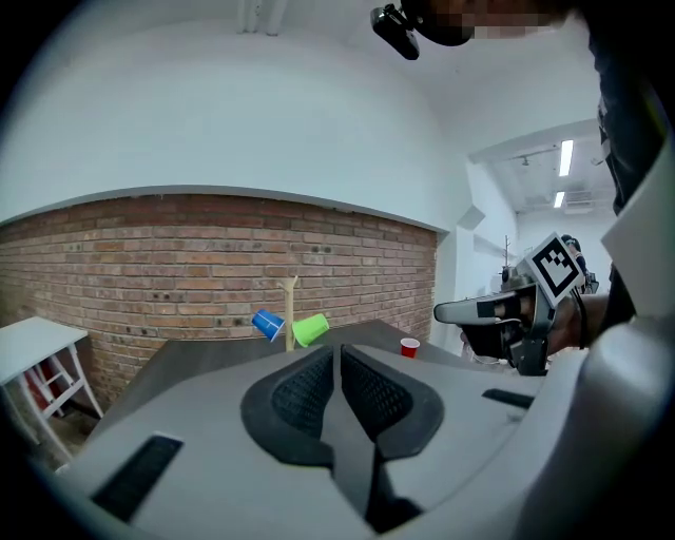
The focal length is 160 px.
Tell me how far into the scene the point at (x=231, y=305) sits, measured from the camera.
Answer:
approx. 67.5 cm
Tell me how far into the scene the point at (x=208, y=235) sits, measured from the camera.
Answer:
approx. 61.6 cm
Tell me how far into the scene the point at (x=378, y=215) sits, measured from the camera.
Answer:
approx. 95.4 cm
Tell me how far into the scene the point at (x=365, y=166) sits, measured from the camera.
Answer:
approx. 80.6 cm
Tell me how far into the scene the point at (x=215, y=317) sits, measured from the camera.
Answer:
approx. 64.1 cm
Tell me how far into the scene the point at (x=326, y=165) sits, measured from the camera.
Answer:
approx. 70.6 cm
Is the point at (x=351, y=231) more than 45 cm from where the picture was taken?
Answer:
yes
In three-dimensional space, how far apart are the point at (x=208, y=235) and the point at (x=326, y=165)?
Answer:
approx. 65.5 cm
